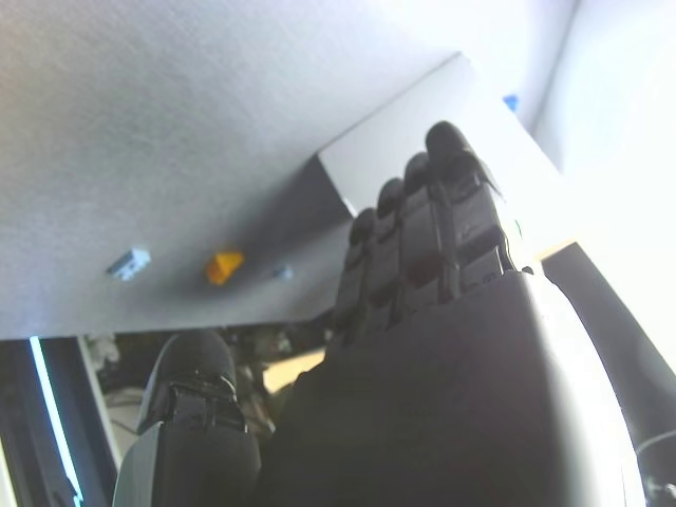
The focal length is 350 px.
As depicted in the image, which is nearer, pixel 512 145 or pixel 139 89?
pixel 139 89

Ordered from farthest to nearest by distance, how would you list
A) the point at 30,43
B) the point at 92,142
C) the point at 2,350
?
the point at 2,350 > the point at 92,142 > the point at 30,43

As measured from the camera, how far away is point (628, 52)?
273 millimetres

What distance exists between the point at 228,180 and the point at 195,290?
21.2 cm

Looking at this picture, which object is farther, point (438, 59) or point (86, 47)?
point (438, 59)

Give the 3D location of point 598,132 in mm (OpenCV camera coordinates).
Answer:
(252, -146, 367)

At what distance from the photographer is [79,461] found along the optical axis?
1.605 ft

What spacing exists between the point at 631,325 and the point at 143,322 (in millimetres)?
701

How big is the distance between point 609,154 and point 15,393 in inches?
31.52

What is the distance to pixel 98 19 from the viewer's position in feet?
0.459

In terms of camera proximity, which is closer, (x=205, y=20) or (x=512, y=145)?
(x=205, y=20)

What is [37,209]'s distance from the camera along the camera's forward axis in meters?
0.210

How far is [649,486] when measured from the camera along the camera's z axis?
0.455 metres

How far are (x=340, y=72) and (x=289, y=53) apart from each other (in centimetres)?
4.2

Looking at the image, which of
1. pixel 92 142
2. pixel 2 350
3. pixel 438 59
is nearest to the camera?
pixel 92 142

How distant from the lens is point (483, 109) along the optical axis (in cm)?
25.6

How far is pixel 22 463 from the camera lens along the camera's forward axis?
0.428 meters

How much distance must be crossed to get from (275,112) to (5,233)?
0.188m

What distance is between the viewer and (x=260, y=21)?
0.572 ft

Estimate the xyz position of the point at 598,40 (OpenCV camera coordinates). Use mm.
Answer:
(203, -197, 292)

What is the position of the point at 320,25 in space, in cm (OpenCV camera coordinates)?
(-2.3, -13.6, 19.2)

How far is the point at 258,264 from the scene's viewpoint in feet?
1.474

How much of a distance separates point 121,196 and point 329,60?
16.5 centimetres
